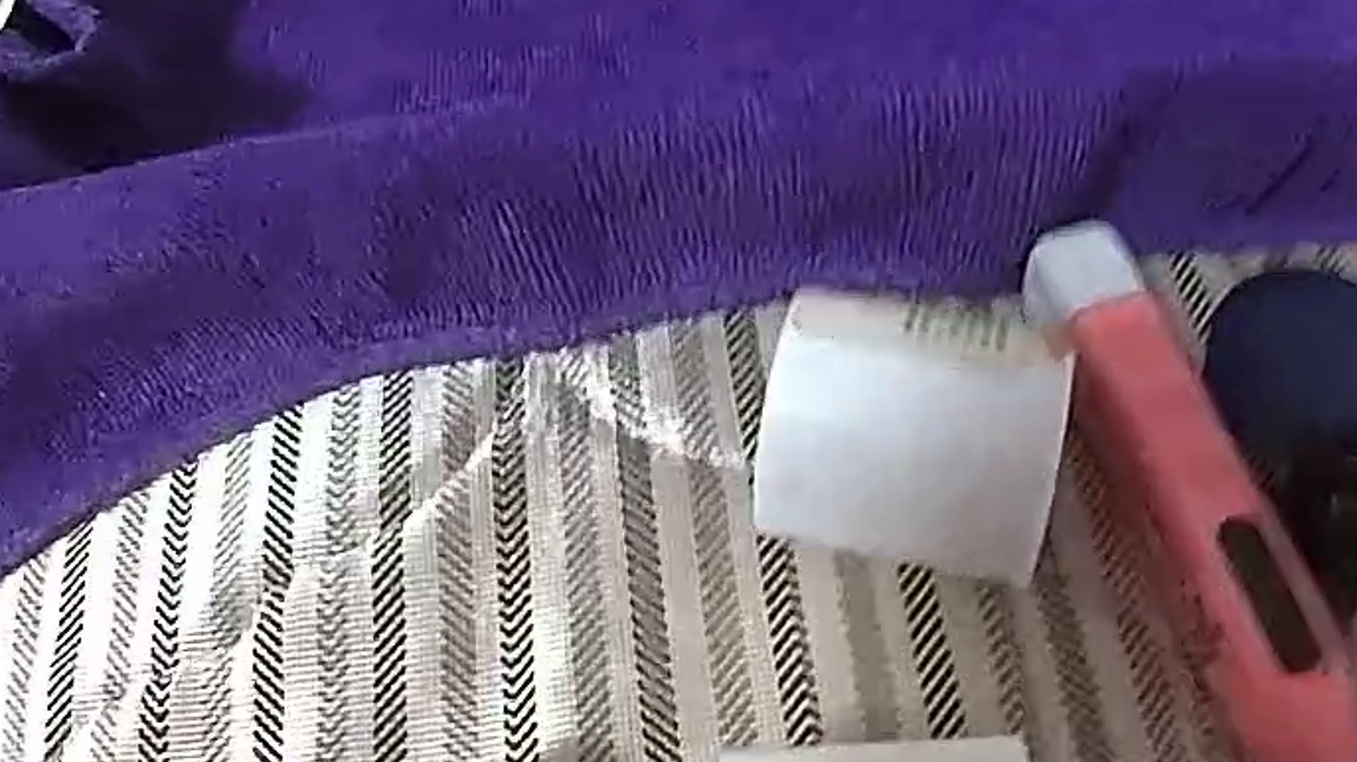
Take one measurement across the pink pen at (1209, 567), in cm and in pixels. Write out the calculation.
True size ≈ 1.4 cm
Endpoints: (1166, 590), (1283, 531)
Size in pixels = √((1283 − 1166)² + (590 − 531)²) = 131 px
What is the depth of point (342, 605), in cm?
13.3
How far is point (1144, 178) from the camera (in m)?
0.142
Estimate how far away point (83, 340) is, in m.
0.120
